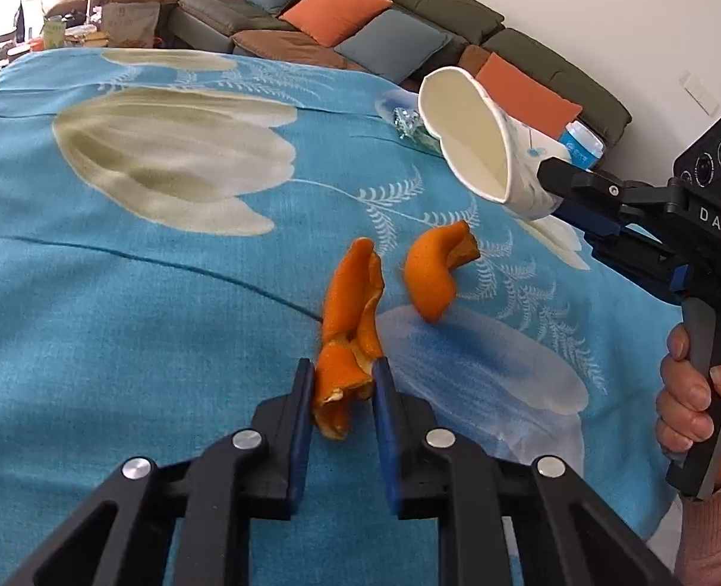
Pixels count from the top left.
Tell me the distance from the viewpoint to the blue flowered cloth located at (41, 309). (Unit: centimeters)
Somewhere near 9.4 cm.
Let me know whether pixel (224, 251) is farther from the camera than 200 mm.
No.
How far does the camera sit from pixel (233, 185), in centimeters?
17.2 cm, roughly.
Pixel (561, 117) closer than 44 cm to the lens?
No.
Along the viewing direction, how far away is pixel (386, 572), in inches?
Estimated at 3.8 in.
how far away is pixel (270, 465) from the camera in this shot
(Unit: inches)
Roughly 2.9 in from the viewpoint.
